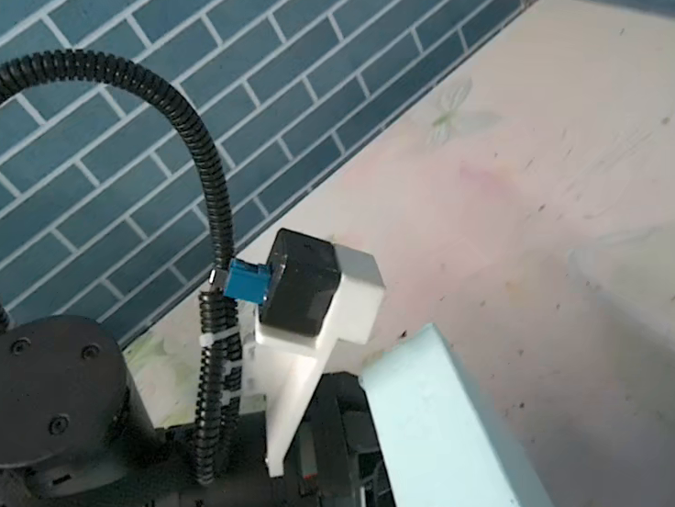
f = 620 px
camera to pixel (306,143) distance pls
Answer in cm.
78
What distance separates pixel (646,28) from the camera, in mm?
636
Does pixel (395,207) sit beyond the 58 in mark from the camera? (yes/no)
no
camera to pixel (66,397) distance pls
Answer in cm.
23
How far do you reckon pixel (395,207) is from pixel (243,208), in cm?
22
